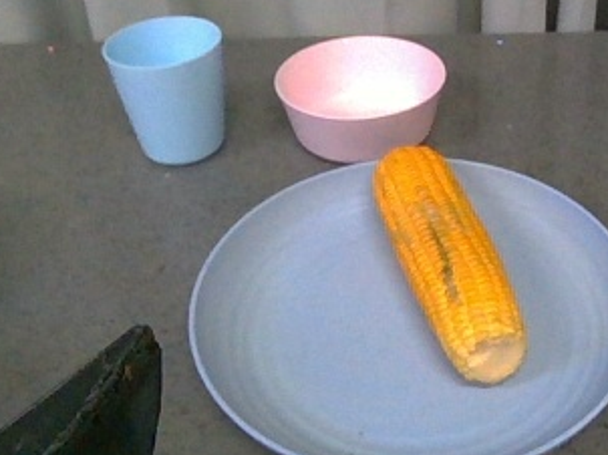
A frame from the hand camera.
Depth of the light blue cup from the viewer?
0.502 meters
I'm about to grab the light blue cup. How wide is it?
0.064 meters
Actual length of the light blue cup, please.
0.102 meters
